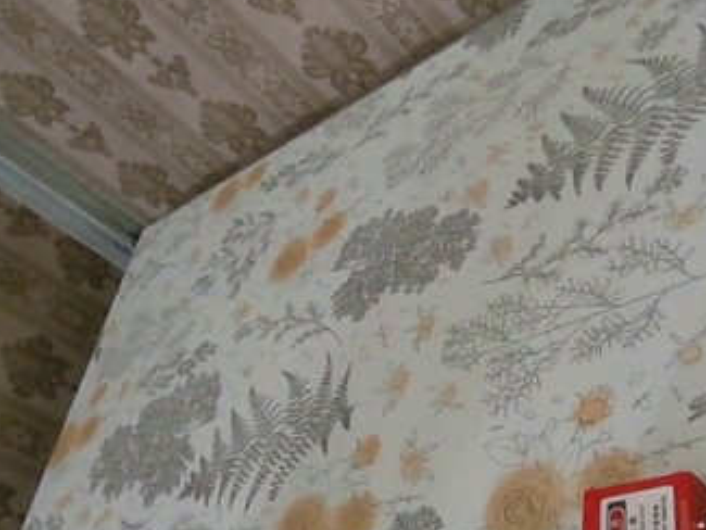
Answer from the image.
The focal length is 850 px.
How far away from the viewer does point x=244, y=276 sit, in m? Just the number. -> 0.681
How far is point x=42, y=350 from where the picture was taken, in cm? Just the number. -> 86.8
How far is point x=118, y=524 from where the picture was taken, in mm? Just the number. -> 600
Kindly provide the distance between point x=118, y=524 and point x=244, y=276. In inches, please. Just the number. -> 8.2
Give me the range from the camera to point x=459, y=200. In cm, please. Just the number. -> 53.4
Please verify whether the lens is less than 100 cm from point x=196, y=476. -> yes
